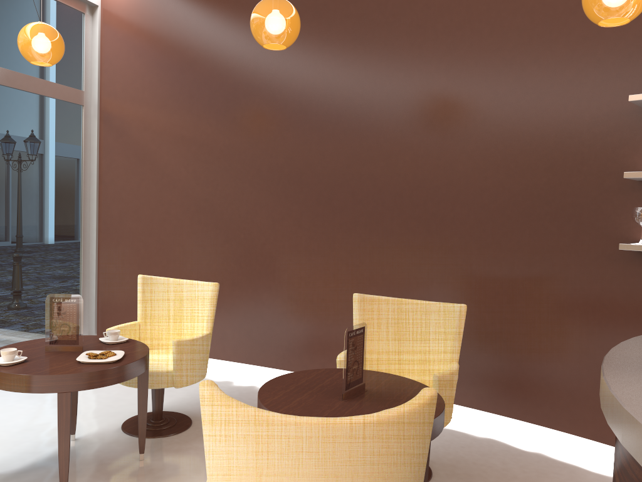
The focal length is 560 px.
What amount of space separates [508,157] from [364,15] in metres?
1.69

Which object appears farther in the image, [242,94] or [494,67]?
[242,94]

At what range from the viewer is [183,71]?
527 cm

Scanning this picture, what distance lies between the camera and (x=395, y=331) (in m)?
3.64

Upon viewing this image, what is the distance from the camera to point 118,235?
5.61m

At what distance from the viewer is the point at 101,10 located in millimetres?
5571

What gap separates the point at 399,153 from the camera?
4.43 metres

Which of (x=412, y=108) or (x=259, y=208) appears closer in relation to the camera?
(x=412, y=108)

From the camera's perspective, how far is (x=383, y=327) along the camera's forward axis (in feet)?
11.9

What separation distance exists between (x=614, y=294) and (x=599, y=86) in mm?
1336

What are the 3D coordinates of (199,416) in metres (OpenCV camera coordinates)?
(-0.89, 1.29, 4.10)

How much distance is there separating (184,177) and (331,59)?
5.90ft

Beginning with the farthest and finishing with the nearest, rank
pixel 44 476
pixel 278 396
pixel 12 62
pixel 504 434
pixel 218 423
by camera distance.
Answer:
pixel 12 62, pixel 504 434, pixel 44 476, pixel 278 396, pixel 218 423

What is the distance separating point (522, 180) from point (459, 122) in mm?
651

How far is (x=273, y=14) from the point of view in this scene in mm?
3140

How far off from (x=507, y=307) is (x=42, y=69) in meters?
4.50

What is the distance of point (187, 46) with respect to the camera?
5.25 metres

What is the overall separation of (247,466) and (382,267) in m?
3.09

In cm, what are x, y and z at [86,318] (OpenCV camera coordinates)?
(-241, 80, 571)

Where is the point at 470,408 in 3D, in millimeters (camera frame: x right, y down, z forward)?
(1153, 1288, 4286)

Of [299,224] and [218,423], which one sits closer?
[218,423]

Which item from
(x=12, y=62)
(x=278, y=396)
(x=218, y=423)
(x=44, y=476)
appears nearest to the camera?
(x=218, y=423)

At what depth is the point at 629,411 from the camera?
4.34 ft
